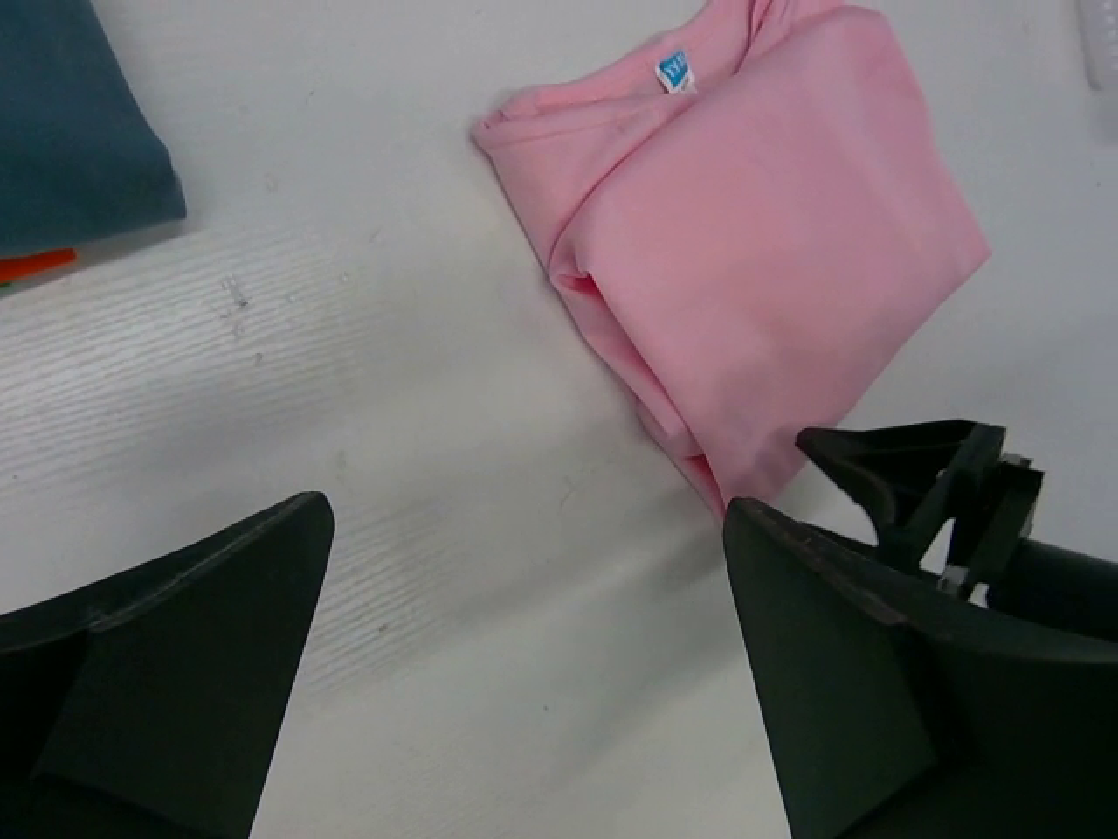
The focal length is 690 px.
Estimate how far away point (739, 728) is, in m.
0.387
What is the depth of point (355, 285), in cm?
27.9
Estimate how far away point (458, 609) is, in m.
0.306
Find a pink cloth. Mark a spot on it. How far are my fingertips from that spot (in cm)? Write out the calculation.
Where the fingertips would meet: at (526, 508), depth ≈ 14.9 cm
Pink cloth: at (746, 236), depth ≈ 33.5 cm
Forward = object depth − fingertip depth = 33.5 − 14.9 = 18.6 cm
Right of the fingertips ≈ 10.2 cm
Down from the fingertips ≈ -11.2 cm
Distance = √(forward² + right² + down²) = √(18.6² + 10.2² + (-11.2)²) = 24.0 cm
